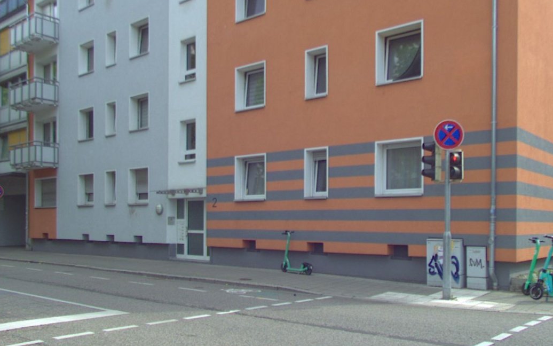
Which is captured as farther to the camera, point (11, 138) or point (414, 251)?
point (11, 138)

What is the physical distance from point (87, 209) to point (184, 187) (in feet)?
20.4

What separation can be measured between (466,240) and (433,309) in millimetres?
2964

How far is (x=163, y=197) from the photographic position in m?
19.0

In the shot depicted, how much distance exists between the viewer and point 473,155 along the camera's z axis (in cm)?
1201

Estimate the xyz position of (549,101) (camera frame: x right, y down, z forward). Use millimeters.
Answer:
(6784, -1695, 13546)

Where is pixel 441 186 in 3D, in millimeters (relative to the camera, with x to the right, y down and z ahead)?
(3818, 310, 12440)

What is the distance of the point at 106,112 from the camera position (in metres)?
21.8

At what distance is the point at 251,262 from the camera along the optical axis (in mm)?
16316

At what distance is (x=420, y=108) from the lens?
42.4 feet

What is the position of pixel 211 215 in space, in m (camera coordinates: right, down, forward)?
(-2.11, 1.36, 17.28)

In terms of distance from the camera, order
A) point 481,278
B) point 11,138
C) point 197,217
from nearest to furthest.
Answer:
point 481,278 < point 197,217 < point 11,138

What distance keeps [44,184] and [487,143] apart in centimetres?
2093

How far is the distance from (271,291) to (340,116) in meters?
4.95

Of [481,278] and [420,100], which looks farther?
[420,100]

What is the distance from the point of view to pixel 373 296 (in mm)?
11228

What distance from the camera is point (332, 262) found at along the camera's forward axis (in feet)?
47.2

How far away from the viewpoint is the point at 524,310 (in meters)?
9.43

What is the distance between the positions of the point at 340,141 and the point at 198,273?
18.4ft

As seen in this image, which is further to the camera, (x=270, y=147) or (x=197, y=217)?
(x=197, y=217)

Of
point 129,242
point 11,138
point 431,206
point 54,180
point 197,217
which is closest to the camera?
point 431,206

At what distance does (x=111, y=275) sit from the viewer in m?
16.7

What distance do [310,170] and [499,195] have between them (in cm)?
529
